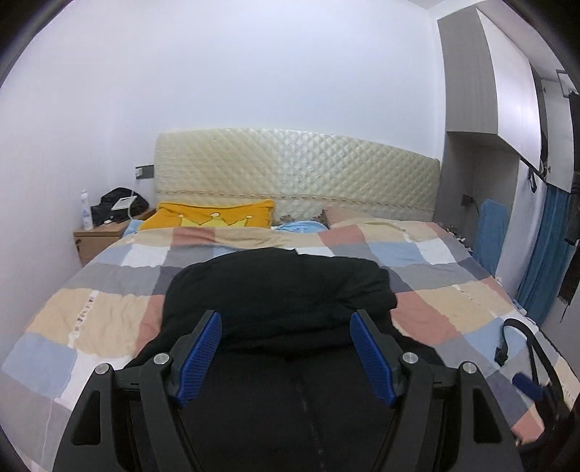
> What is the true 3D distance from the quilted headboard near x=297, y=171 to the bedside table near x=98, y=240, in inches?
~46.0 inches
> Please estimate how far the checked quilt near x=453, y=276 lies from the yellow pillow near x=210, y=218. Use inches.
~43.8 inches
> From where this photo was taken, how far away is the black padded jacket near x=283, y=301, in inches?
~14.7 inches
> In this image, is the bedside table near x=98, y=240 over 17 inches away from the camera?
yes
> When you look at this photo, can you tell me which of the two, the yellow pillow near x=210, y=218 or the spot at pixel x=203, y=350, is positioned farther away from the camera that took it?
the yellow pillow near x=210, y=218
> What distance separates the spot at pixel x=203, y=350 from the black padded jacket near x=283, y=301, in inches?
~11.5 inches
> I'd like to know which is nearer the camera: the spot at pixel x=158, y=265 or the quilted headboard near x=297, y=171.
the spot at pixel x=158, y=265
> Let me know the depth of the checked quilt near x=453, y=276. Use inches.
~29.6 inches
